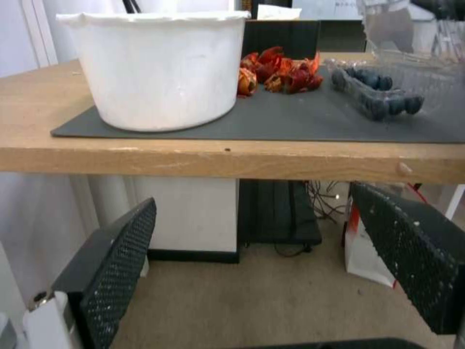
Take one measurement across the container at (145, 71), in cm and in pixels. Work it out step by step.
Physical size ≈ 17.4 cm
Opposite edges: (84, 72), (238, 70)
Size in the image = sqrt((238 - 84)^2 + (72 - 70)^2) = 154 px
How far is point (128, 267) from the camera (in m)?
0.089
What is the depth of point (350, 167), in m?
0.227
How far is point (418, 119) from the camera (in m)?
0.297
